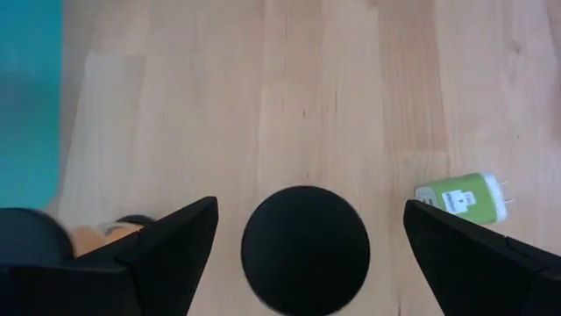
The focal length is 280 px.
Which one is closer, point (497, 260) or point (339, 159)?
point (497, 260)

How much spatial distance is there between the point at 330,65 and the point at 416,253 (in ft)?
0.539

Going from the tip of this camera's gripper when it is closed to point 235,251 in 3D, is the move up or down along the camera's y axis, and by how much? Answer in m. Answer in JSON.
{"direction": "down", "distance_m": 0.043}

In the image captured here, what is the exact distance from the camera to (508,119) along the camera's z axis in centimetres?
21.3

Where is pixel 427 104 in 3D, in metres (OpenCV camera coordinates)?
(0.110, -0.043, 0.215)

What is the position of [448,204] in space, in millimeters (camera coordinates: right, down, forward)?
(99, 26, 169)

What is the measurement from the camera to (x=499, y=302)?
64 mm

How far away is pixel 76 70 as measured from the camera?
221mm

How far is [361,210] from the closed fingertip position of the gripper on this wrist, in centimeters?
10.1

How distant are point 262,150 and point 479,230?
150 millimetres

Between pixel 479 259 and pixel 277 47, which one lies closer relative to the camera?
pixel 479 259

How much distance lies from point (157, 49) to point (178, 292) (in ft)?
0.672

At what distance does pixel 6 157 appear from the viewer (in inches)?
8.06

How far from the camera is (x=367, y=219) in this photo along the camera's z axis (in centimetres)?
19.7

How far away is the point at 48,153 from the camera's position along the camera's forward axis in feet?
0.676

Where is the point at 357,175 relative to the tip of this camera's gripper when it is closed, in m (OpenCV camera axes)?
(0.043, -0.009, 0.094)

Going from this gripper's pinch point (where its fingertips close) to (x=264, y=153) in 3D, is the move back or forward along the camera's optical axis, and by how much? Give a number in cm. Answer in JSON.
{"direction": "forward", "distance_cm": 9.8}

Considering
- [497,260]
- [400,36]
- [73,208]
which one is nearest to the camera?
[497,260]

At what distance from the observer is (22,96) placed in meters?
0.215

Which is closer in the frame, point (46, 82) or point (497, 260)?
point (497, 260)

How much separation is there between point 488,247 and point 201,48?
0.223 metres

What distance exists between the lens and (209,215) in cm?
9.9

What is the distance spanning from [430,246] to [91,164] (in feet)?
0.726

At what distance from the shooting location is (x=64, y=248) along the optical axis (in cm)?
10.0

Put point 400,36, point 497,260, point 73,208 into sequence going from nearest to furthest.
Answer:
point 497,260
point 73,208
point 400,36

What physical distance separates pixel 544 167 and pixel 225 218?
234 mm

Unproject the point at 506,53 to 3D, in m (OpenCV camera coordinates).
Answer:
(0.179, -0.086, 0.225)
